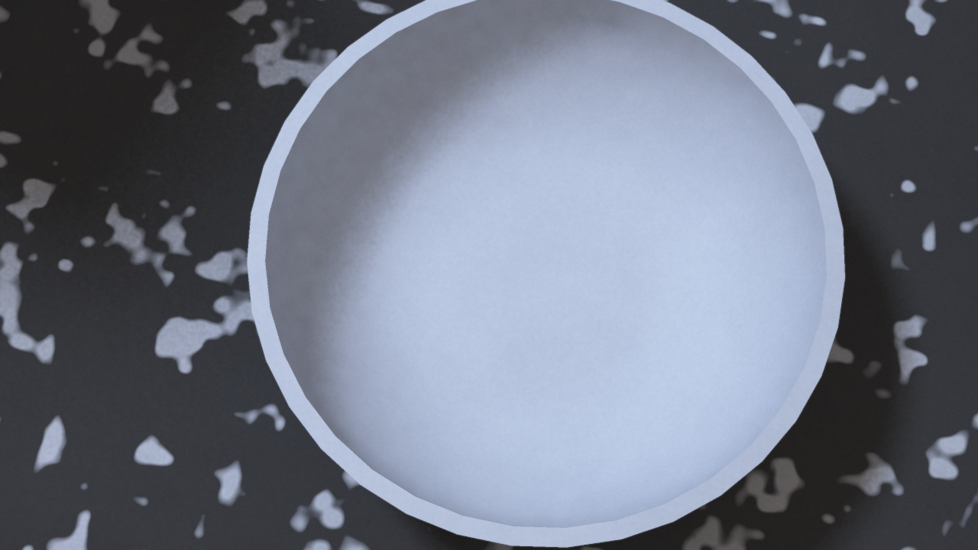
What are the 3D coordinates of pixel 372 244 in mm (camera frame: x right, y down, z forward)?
(-21, -6, 254)

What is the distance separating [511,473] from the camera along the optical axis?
239 millimetres

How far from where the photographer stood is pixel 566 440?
9.64 inches

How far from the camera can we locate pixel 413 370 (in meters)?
0.249

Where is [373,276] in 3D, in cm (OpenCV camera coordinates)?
(-2.1, 0.0, 25.3)

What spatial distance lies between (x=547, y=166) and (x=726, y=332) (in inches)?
1.82

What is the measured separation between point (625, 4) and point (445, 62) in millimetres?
35

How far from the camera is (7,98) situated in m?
0.271

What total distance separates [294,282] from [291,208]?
0.50 inches

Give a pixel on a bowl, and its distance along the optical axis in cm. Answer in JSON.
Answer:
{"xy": [545, 266], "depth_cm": 25.5}

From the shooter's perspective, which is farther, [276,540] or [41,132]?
[41,132]

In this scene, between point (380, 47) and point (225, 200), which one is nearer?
point (380, 47)

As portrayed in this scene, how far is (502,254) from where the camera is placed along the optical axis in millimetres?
256

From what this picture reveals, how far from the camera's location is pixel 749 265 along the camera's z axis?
247 millimetres

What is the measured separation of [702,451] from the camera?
23.2 centimetres

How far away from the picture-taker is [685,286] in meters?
0.254

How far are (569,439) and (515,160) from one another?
5.4cm
